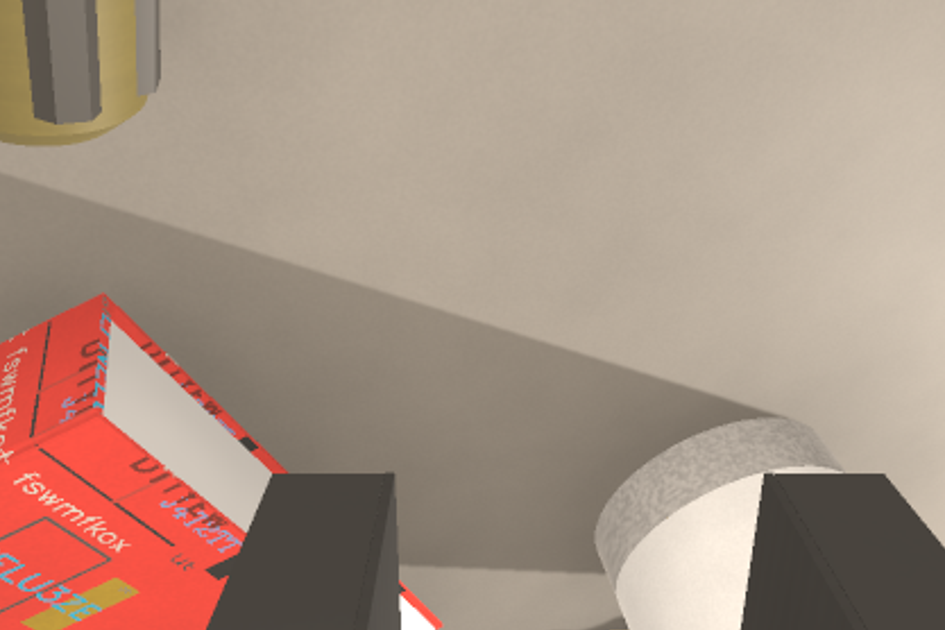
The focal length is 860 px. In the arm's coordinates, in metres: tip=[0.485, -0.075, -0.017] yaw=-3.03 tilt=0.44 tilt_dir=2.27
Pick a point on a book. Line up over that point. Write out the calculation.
Book: pixel (10, 606)
Where the gripper would land: (436, 204)
Gap right in the picture: about -0.077 m
Gap up in the picture: about -0.046 m
Picture right, in the arm's axes = (cos(yaw), sin(yaw)) = (cos(-3.03), sin(-3.03)) = (-0.994, -0.111)
Picture up, in the arm's axes = (-sin(yaw), cos(yaw)) = (0.111, -0.994)
Move = gap right * picture right + gap up * picture up = -0.077 * (-0.994, -0.111) + (-0.046) * (0.111, -0.994) = (0.071, 0.054) m
New position = tip + move = (0.485, -0.075) + (0.071, 0.054) = (0.556, -0.021) m
Length of the move = sqrt(0.071^2 + 0.054^2) = 0.089 m
Lined up before the move (within 0.02 m)? 0.089 >= 0.02, so no
